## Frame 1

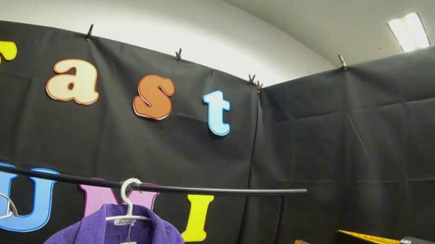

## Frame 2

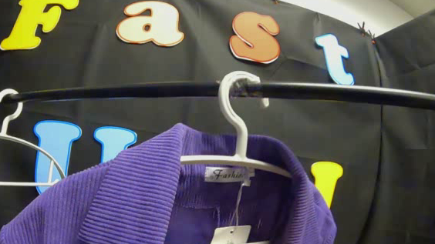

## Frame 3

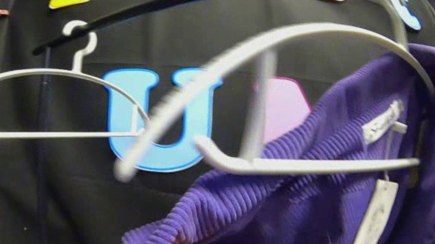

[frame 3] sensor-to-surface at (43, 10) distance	64 cm
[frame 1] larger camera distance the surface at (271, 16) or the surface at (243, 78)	the surface at (271, 16)
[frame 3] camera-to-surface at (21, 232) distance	60 cm
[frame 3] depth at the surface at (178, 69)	62 cm
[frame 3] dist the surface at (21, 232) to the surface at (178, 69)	86 cm
